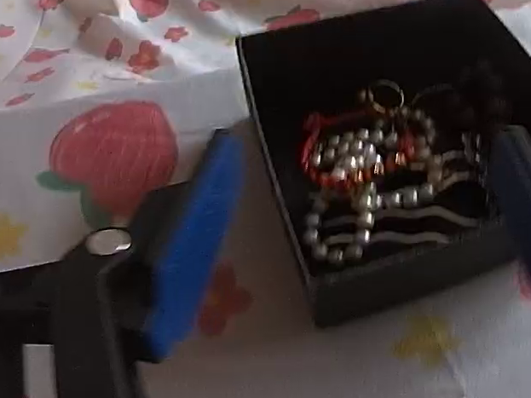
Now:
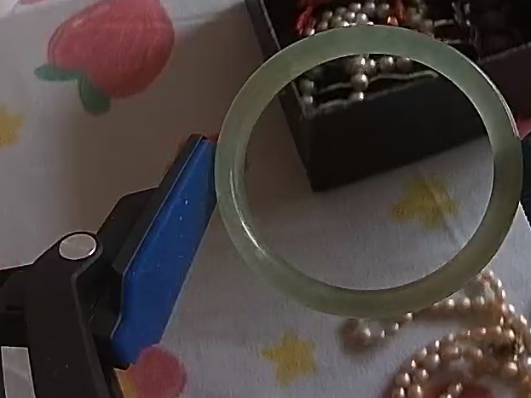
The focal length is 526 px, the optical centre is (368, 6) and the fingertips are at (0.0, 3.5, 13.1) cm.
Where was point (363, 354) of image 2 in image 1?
out of view
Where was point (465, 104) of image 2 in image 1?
[470, 254]
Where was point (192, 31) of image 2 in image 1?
[195, 148]
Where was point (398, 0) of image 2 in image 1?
[407, 130]
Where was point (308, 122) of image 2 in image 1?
[313, 263]
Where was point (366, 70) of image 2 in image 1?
[372, 209]
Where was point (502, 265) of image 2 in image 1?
out of view
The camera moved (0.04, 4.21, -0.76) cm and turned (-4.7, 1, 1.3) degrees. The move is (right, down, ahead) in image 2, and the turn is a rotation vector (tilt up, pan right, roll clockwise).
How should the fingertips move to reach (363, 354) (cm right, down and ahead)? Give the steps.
In image 1: out of view, so can't triangulate
Depth by eye ≈ 15.6 cm
Right of the camera ≈ -0.2 cm
Down from the camera ≈ 12.3 cm
From the fingertips = (right, down, depth) − fingertips = (-0.2, 12.3, 15.6) − (0.0, 3.5, 13.1) = (-0.2, 8.8, 2.5) cm
Between the fingers? no
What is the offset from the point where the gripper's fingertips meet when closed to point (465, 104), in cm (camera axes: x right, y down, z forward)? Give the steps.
In image 1: (470, 254)
Lens distortion: too large to triangulate
Depth by eye ≈ 19.8 cm
Right of the camera = (x − centre x) × depth ÷ focal length = (465 − 368) × 19.8 ÷ 526 = 3.7 cm
Down from the camera = (y − centre y) × depth ÷ focal length = (104 − 6) × 19.8 ÷ 526 = 3.7 cm
From the fingertips = (right, down, depth) − fingertips = (3.7, 3.7, 19.8) − (0.0, 3.5, 13.1) = (3.7, 0.2, 6.7) cm
Between the fingers? no
